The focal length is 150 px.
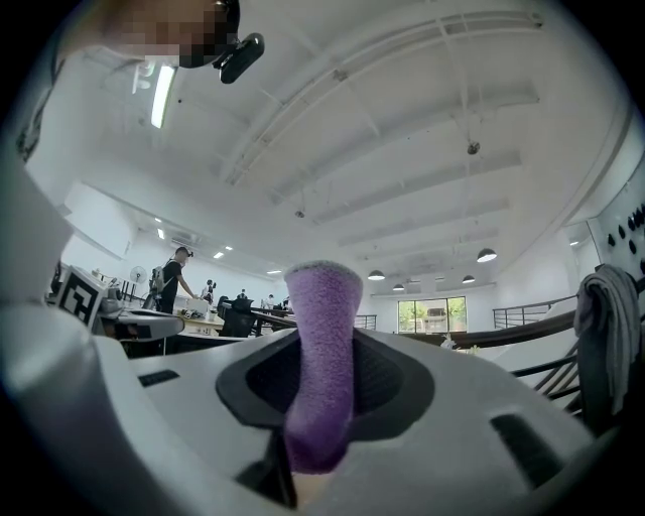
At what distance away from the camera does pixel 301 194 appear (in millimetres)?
3392

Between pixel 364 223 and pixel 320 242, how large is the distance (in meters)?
1.614

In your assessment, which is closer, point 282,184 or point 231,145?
point 231,145

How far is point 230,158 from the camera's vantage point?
2298 millimetres

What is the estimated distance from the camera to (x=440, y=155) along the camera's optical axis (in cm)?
205.5

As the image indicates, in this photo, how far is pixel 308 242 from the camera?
4768 mm

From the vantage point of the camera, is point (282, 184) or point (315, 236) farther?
point (315, 236)

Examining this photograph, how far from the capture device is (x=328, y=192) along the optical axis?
345.0cm

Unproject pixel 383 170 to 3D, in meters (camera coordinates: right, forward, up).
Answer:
(1.183, 2.674, 1.629)

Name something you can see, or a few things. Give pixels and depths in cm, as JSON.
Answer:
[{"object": "purple cloth", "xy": [320, 353], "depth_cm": 8.1}]

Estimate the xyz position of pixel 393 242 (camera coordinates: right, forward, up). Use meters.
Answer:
(2.320, 4.758, 0.341)

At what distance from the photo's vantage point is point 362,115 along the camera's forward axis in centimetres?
172.3

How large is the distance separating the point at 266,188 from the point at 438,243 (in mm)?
5230

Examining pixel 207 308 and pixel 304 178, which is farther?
pixel 304 178

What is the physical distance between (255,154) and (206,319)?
2818 millimetres

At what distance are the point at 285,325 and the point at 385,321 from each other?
21.101ft

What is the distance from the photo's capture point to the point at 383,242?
4.851 metres

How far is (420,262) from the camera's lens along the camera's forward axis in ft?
17.501
